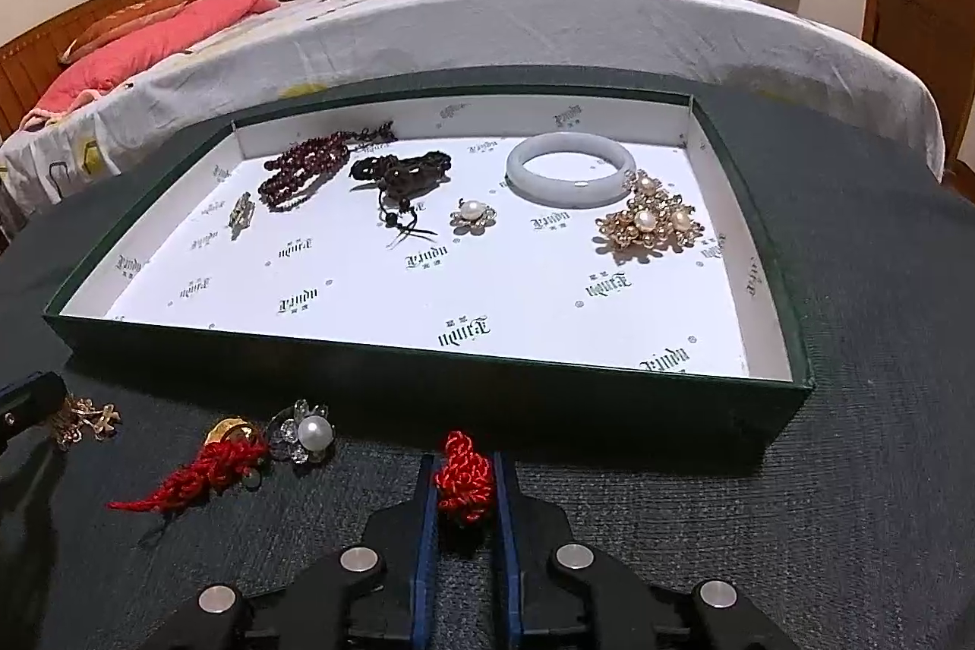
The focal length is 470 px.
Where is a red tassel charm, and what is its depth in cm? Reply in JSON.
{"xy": [467, 476], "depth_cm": 11.0}
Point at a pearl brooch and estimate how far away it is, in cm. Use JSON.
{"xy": [657, 219], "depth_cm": 17.7}
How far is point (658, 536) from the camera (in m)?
0.112
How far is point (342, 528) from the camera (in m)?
0.126
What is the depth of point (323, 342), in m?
0.124
